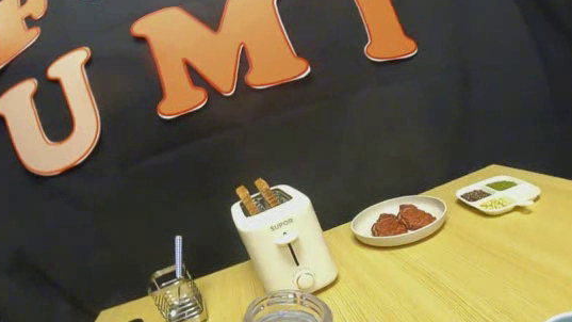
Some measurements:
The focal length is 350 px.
From where this photo was taken, how far away is the point at (357, 1)? 0.861 m.
From where this photo was taken, how far away is the white toaster at pixel (284, 241)? 0.485 m.
From where this photo was taken, how far away is the small divided tray at pixel (496, 195)? 0.646 m.
From where this photo was taken, how far away is the table at pixel (505, 284)? 0.385 m.
